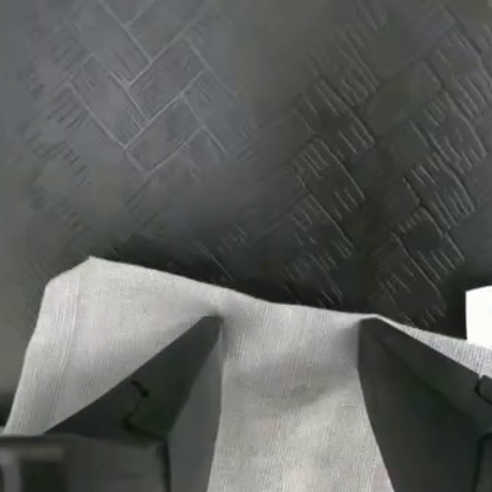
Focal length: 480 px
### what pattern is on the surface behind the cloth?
diagonal woven or herringbone-like blocks

### what is distance of the grey napkin at pixel column 274, row 396 to the camera
A rough figure will do.
roughly 11cm

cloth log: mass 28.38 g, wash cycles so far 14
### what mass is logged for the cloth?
The cloth's logged mass is 28.38 g.

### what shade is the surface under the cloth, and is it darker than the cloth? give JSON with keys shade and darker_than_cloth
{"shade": "dark grey", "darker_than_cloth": true}

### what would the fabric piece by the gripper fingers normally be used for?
It would normally be used for wiping or drying things.

